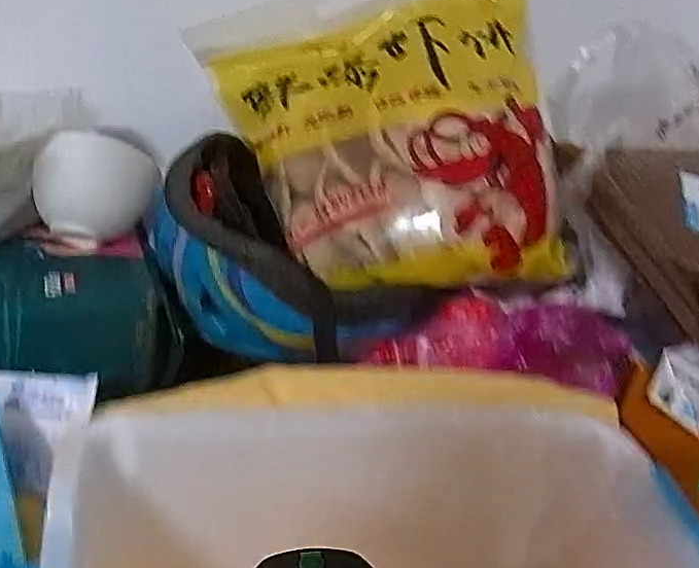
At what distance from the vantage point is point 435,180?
1.856ft

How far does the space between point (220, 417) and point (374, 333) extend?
260 millimetres

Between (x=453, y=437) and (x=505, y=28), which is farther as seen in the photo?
(x=505, y=28)

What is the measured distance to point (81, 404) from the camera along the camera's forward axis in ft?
1.54

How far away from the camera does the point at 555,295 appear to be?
60.9cm

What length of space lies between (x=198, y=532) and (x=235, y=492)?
0.03 metres

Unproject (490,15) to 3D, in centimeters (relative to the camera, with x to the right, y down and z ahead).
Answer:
(11.6, -22.7, 60.6)

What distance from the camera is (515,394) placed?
0.50 meters

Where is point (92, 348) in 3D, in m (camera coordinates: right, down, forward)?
(-0.175, 0.040, 0.505)

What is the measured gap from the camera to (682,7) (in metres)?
0.72

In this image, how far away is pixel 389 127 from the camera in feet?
1.90

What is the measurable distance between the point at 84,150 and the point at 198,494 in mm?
300

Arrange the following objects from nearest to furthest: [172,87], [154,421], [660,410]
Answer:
[154,421] < [660,410] < [172,87]

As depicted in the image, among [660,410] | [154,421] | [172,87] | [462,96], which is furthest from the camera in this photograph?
[172,87]

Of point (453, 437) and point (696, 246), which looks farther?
point (696, 246)

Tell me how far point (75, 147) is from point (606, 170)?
15.48 inches

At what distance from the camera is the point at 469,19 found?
60.6cm

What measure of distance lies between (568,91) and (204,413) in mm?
433

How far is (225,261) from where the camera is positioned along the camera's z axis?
52.9 cm

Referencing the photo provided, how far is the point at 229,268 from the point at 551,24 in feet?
1.32

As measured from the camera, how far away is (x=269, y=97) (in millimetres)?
620

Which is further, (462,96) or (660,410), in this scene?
(462,96)

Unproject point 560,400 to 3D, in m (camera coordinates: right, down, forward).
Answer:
(0.140, 0.073, 0.491)
